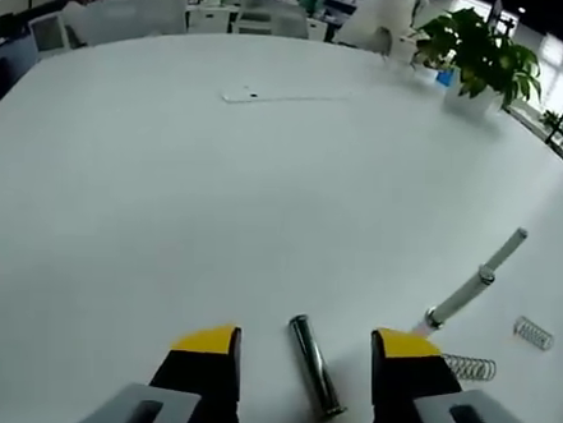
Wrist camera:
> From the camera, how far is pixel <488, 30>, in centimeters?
~44.6cm
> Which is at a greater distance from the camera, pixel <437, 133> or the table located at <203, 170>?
pixel <437, 133>
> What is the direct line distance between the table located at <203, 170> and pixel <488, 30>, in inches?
~31.6in
